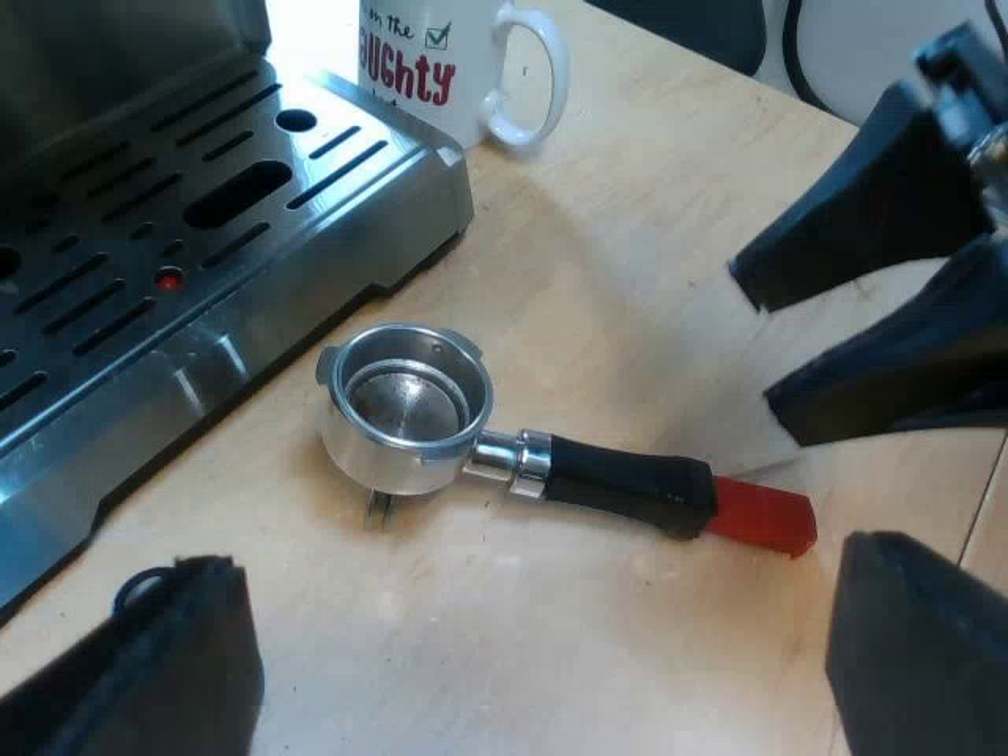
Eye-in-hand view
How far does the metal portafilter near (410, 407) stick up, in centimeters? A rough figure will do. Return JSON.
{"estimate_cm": 7}

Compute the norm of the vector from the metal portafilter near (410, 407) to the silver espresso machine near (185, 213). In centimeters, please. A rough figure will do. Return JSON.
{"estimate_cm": 13}

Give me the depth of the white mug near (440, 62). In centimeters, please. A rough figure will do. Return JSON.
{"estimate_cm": 49}

